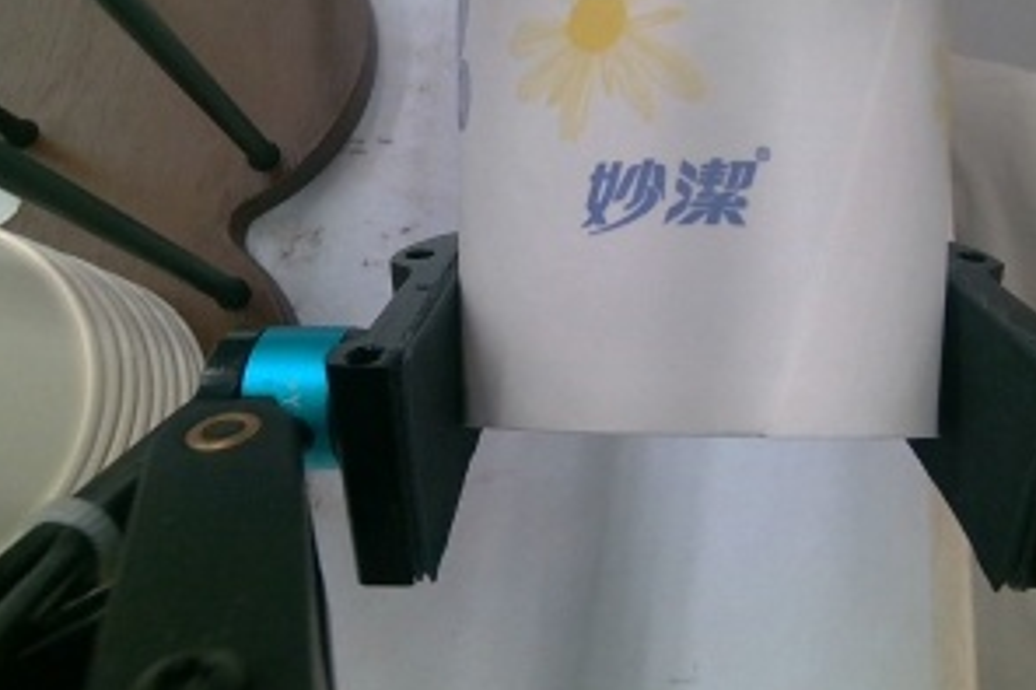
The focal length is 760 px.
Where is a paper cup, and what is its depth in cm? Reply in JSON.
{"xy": [705, 110], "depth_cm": 5.8}
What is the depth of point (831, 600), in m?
0.19
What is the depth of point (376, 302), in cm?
20.2
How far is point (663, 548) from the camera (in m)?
0.19
